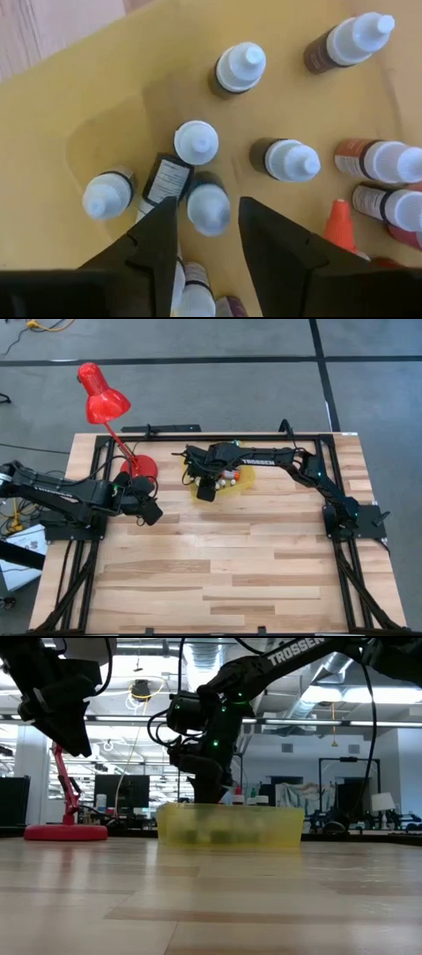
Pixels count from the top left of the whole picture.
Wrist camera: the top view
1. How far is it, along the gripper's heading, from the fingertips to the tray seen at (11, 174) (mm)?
Around 38 millimetres forward.
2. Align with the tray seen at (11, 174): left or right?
From what I can see, left.
